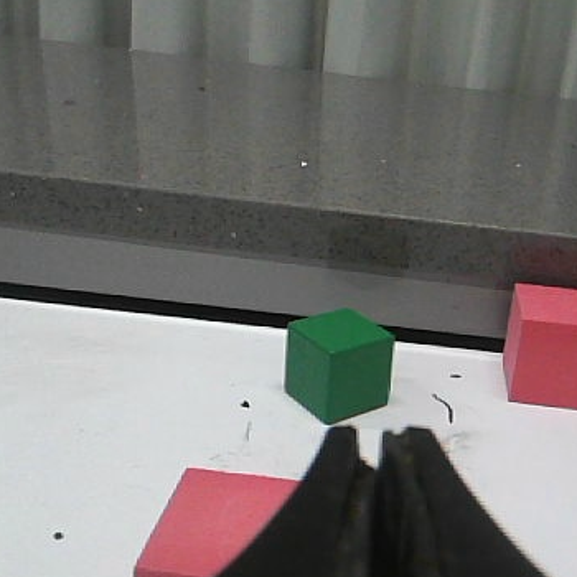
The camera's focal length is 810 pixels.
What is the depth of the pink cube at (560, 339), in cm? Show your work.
Real size ≈ 7.8 cm
Endpoints: (553, 404), (566, 289)
Size in pixels = √((566 - 553)² + (404 - 289)²) = 116 px
Distance = focal length · real size / size in pixels = 810 · 7.8 / 116 = 54.5 cm
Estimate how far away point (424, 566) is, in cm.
8.2
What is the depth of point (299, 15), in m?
1.110
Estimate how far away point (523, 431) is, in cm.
49.4
